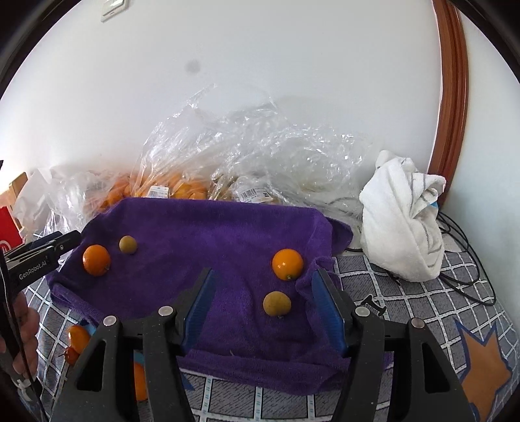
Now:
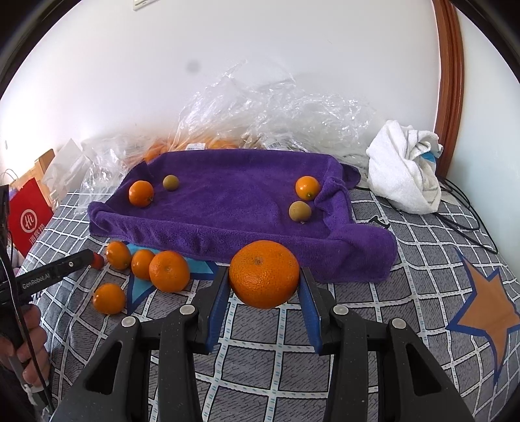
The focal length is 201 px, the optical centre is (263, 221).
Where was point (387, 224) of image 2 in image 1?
[382, 307]
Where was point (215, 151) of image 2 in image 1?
[178, 201]
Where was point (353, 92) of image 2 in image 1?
[344, 119]
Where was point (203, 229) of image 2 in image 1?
hidden
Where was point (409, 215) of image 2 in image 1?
[408, 282]
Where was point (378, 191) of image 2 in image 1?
[374, 259]
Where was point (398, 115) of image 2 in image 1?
[394, 141]
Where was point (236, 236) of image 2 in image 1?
[196, 359]
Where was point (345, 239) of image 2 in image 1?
[331, 365]
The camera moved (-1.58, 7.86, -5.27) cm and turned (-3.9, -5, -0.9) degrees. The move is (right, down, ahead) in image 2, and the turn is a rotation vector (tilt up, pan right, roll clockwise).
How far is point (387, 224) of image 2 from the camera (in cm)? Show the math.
Match in image 1: (382, 307)
Lens distortion: too large to triangulate
Depth ~ 21.7 cm
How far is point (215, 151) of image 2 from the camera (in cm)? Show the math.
Match in image 1: (178, 201)
Lens distortion: too large to triangulate
Depth ~ 34.7 cm
